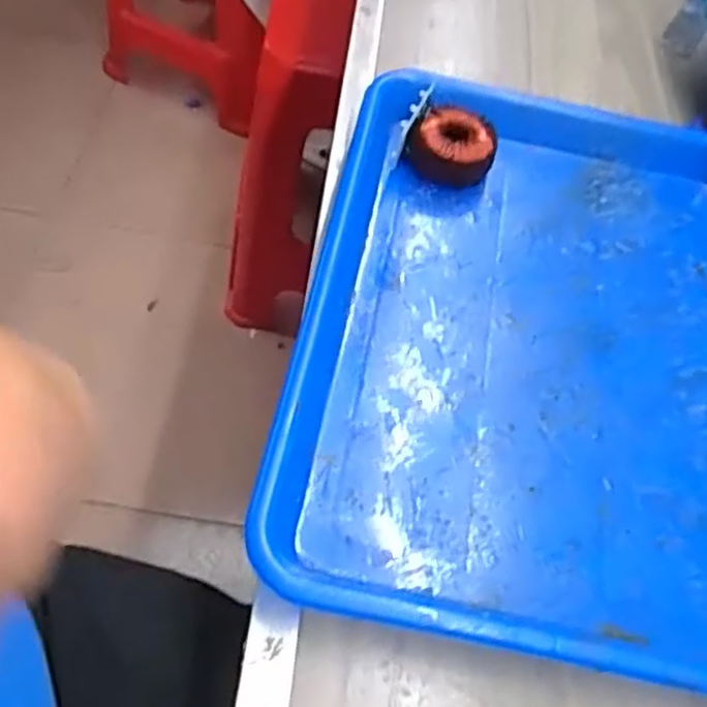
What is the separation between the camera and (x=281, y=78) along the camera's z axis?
2.958 ft

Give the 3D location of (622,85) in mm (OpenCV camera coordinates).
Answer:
(203, -202, 548)

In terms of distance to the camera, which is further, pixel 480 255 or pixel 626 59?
pixel 626 59

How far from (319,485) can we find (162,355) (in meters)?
0.906

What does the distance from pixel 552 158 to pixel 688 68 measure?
177 mm

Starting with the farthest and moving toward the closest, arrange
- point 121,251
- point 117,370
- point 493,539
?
point 121,251, point 117,370, point 493,539

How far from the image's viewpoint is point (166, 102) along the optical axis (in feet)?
4.971

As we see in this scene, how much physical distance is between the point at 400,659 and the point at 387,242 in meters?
0.218

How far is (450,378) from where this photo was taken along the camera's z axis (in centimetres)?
36.9

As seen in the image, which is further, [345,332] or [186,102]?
[186,102]

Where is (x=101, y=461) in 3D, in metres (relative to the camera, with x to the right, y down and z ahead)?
(-0.368, 0.158, 1.063)

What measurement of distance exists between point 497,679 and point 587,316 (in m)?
0.197

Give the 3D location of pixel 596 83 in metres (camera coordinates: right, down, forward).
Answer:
(0.183, -0.203, 0.545)

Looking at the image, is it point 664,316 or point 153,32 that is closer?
point 664,316

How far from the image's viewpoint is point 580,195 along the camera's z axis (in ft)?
1.476

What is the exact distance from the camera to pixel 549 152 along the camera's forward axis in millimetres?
462

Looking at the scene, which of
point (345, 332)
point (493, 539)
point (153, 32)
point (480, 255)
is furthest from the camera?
point (153, 32)

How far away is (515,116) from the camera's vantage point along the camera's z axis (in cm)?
45.7

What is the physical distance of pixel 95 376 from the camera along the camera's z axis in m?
1.154

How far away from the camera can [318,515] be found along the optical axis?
0.316 metres

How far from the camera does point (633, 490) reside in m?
0.345

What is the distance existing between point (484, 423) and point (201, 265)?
38.66 inches
